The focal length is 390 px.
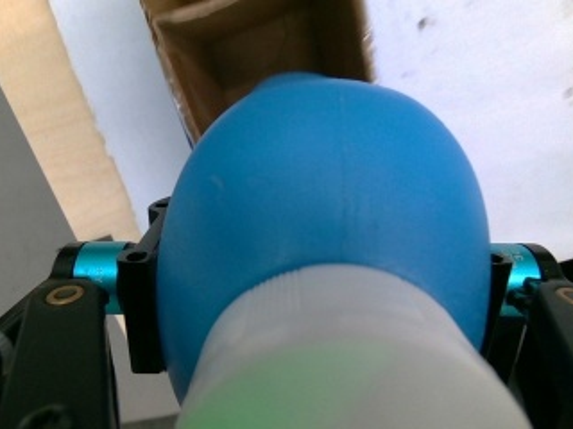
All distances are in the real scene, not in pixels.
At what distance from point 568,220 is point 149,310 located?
0.43 m

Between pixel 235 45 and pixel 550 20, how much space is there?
265 millimetres

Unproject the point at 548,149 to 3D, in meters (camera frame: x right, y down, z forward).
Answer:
(0.240, -0.060, 0.371)

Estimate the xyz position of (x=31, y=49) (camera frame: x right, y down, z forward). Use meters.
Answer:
(-0.245, -0.159, 0.355)

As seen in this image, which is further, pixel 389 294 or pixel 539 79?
pixel 539 79

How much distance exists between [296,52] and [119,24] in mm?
162

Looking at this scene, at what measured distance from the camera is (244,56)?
34.0 centimetres

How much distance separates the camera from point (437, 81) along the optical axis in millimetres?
350

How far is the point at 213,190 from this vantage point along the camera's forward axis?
3.23 inches

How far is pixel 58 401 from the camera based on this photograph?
0.06m

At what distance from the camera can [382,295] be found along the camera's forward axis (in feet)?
0.22

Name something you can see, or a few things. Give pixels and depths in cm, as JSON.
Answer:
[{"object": "rounded shoulder", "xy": [326, 177], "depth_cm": 7.9}]

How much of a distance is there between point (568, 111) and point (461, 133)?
9.4 cm

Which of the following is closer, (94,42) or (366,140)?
(366,140)

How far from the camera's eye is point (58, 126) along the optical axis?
37.6 cm

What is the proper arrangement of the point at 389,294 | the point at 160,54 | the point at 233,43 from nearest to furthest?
the point at 389,294, the point at 160,54, the point at 233,43

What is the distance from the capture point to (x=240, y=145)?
84mm

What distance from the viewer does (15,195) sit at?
1.16 m
